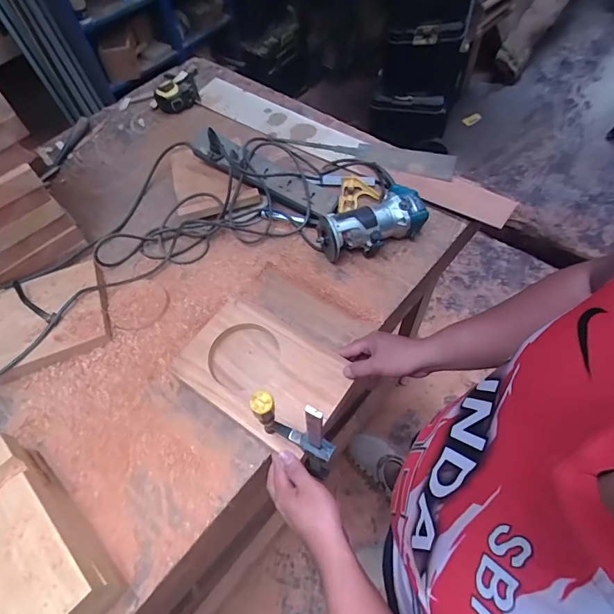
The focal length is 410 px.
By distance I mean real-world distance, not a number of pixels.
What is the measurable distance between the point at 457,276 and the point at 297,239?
3.821ft

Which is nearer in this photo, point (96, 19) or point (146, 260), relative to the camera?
point (146, 260)

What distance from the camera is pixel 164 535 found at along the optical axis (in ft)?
1.861

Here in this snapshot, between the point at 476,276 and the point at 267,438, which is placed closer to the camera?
the point at 267,438

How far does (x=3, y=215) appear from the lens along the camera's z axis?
0.687 metres

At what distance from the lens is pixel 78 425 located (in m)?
0.653

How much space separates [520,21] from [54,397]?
2.823 m

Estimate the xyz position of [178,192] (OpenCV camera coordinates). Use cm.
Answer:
(-27.7, -24.7, 88.0)

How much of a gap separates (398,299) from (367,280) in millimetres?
69

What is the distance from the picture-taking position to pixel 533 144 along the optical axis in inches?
85.59

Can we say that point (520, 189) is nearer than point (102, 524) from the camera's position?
No

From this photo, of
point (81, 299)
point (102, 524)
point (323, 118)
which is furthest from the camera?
point (323, 118)

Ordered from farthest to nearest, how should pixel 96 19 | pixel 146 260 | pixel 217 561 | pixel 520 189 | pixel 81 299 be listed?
pixel 520 189
pixel 96 19
pixel 217 561
pixel 146 260
pixel 81 299

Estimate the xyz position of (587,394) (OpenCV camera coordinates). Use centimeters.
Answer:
(16.7, 5.2, 24.2)

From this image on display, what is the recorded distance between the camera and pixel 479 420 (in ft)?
1.086

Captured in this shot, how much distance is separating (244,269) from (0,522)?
0.514 m

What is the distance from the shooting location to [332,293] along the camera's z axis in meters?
0.728

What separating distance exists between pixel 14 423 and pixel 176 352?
0.909 feet

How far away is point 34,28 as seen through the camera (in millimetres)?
1601

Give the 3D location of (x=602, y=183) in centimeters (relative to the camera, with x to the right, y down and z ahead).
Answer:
(145.5, -61.0, 200.4)

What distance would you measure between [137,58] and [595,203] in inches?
89.77

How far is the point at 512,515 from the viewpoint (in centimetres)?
23.4

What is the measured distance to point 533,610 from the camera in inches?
7.61
